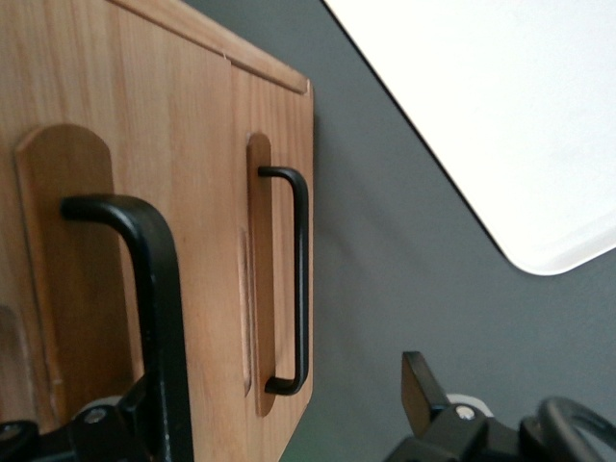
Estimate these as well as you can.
Operator: Between the cabinet located at 192,87 and the spot at pixel 126,143, which is further from where the shot was taken?
A) the cabinet located at 192,87 B) the spot at pixel 126,143
Robot: A)
Operator: Estimate the camera's range to the spot at pixel 369,105.
A) 0.688 m B) 0.088 m C) 0.346 m D) 0.174 m
Robot: C)
Operator: How far back from the lens is the tray located at 500,115?
A) 0.311 m B) 0.142 m
Robot: A)
